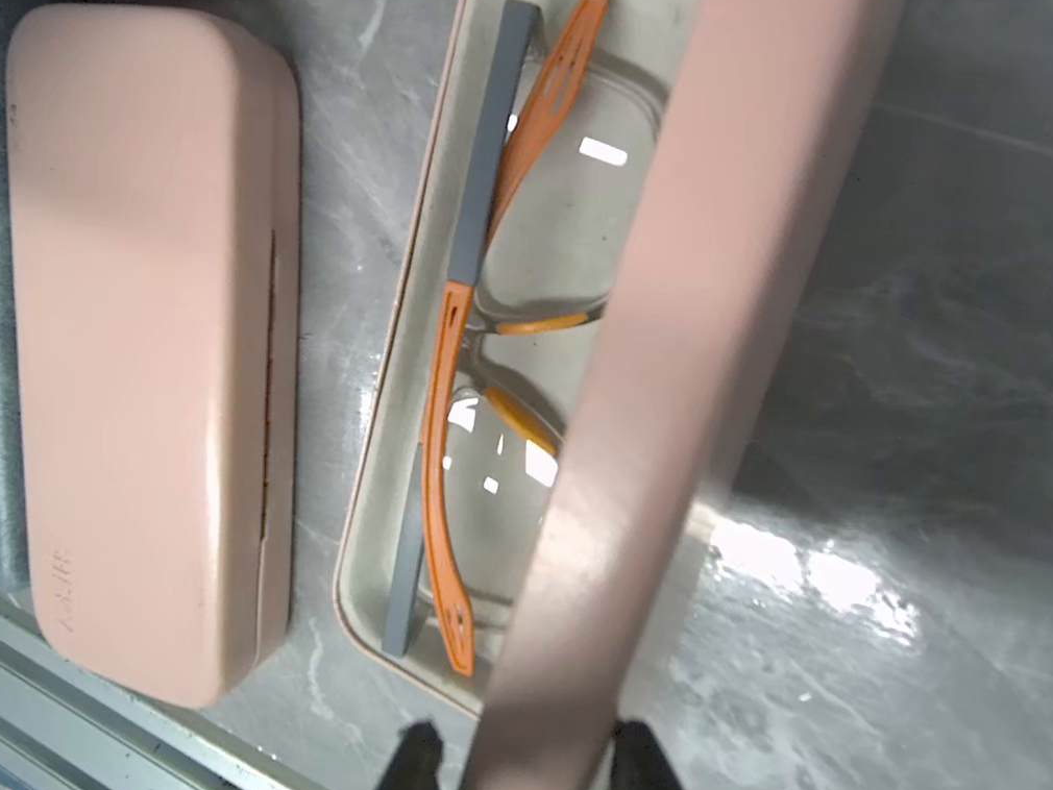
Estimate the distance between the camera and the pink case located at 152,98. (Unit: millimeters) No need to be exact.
158 mm.

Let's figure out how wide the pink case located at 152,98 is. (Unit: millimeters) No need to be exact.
74 mm.

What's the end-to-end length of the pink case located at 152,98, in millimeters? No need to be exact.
162 mm.

